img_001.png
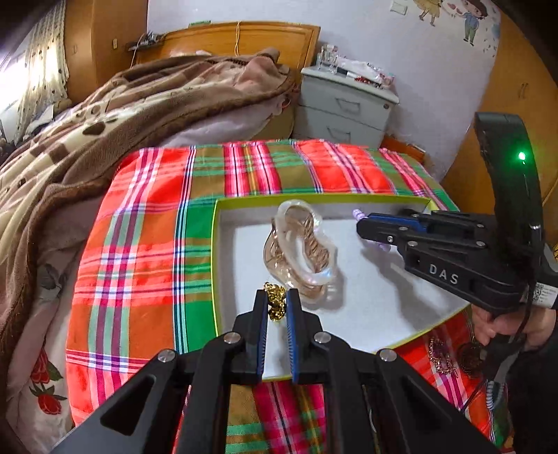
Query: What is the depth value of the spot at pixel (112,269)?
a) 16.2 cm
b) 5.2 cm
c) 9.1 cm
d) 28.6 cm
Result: a) 16.2 cm
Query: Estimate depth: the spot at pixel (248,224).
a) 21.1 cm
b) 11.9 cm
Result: a) 21.1 cm
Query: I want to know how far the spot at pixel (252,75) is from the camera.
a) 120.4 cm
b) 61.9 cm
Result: b) 61.9 cm
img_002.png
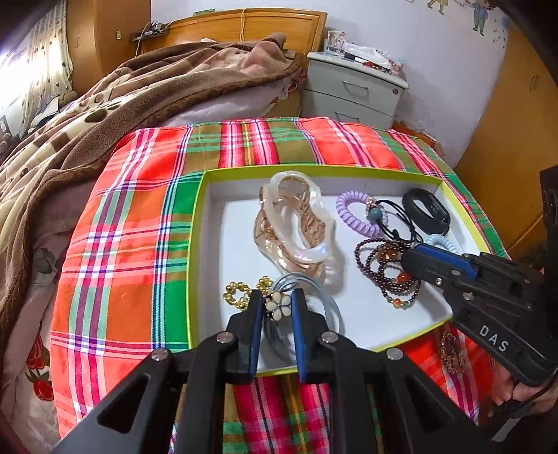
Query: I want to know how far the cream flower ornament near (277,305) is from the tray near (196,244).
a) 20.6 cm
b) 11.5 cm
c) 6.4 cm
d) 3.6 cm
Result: c) 6.4 cm
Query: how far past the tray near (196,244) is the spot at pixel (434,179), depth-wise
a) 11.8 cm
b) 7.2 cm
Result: b) 7.2 cm
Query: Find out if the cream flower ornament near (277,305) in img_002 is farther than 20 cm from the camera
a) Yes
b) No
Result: b) No
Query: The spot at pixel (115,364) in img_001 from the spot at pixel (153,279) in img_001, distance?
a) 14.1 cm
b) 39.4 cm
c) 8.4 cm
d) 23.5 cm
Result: c) 8.4 cm
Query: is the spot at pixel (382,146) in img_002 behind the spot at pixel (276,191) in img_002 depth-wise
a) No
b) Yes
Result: b) Yes
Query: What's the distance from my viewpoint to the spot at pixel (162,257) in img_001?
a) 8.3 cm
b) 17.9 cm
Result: b) 17.9 cm
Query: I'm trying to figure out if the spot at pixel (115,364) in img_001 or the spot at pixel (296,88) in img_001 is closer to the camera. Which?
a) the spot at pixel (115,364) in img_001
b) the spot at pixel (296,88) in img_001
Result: a) the spot at pixel (115,364) in img_001
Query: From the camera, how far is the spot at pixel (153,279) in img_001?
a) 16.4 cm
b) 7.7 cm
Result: a) 16.4 cm
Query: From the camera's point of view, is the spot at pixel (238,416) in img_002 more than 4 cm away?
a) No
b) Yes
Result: b) Yes
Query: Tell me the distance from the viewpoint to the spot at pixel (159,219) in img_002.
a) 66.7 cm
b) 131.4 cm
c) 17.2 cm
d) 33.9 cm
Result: c) 17.2 cm
